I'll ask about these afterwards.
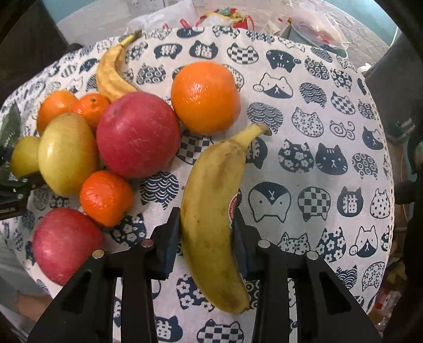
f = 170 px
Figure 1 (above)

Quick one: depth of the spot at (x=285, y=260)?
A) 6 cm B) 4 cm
A) 6 cm
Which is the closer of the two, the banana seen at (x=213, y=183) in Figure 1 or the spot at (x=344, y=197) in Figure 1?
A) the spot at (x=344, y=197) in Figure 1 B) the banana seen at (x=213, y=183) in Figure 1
B) the banana seen at (x=213, y=183) in Figure 1
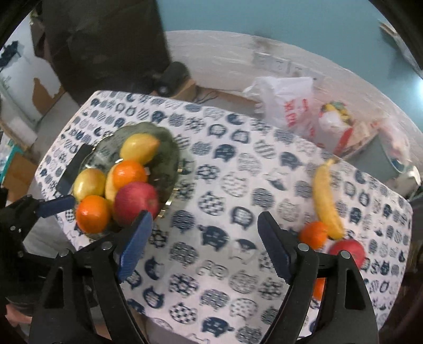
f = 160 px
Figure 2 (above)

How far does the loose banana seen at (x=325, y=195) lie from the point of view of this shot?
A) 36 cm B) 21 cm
B) 21 cm
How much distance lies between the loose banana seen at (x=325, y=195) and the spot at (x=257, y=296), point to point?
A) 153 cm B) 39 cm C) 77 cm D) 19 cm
D) 19 cm
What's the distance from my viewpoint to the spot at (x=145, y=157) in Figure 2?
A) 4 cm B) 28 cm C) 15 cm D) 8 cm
B) 28 cm
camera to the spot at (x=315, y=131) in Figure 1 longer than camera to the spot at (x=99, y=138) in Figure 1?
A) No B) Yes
B) Yes
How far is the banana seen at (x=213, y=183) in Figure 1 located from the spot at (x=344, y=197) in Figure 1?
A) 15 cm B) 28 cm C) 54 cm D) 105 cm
A) 15 cm
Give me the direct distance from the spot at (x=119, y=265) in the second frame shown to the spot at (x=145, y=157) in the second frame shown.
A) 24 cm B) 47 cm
A) 24 cm
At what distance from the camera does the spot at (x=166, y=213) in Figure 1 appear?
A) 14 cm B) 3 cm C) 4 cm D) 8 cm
A) 14 cm
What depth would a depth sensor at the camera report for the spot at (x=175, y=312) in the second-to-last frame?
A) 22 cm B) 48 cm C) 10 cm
C) 10 cm
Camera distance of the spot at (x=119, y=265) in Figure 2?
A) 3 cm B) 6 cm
B) 6 cm
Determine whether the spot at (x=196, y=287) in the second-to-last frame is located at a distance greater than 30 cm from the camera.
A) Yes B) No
B) No
